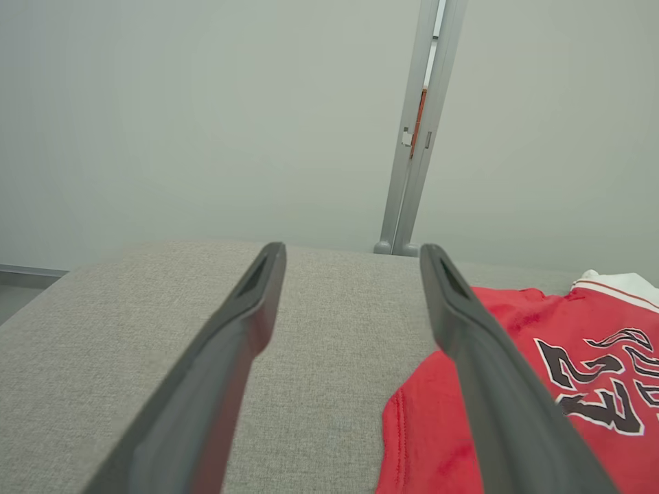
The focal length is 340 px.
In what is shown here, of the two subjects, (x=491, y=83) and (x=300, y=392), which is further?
(x=491, y=83)

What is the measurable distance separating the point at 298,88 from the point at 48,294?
513 mm

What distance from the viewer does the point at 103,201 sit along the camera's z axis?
762mm

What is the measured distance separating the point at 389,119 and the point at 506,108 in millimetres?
233

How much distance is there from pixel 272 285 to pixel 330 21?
64.6cm

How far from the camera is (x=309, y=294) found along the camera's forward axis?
0.367 m

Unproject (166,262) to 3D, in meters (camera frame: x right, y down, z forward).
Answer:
(-0.198, 0.019, 0.413)

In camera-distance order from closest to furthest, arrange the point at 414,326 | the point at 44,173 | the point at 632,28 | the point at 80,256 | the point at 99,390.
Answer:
1. the point at 99,390
2. the point at 414,326
3. the point at 632,28
4. the point at 44,173
5. the point at 80,256

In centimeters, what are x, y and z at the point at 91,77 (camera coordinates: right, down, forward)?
(-46.2, -33.0, 63.9)

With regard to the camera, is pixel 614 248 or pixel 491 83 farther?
pixel 614 248

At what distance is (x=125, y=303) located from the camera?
0.339m

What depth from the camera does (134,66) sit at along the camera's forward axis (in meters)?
0.628

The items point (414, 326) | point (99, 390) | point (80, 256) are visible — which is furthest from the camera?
point (80, 256)

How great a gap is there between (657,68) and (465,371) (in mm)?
881

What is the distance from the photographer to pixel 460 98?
0.634 metres

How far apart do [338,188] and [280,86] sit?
23.3 centimetres

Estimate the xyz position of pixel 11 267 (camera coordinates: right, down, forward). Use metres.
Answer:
(-0.809, 0.052, 0.850)

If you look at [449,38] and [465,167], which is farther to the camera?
[465,167]

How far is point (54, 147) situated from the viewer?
2.314 ft

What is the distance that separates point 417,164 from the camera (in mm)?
699

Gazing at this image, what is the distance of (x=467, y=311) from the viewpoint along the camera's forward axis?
0.077m

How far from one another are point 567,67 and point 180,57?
736 mm

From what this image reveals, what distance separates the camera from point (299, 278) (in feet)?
1.295
